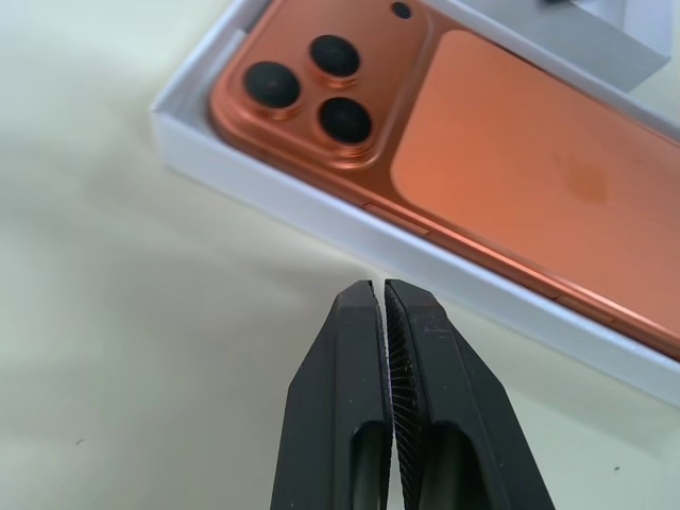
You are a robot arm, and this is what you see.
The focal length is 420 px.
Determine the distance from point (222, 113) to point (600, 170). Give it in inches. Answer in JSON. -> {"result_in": 4.3}
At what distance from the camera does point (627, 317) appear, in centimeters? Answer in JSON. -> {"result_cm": 10.7}
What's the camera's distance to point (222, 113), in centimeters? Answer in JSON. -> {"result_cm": 9.8}
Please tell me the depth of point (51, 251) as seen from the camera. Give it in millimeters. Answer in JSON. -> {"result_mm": 97}
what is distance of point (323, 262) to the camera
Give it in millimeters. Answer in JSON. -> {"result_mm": 113}
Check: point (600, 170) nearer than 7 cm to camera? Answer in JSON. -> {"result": false}
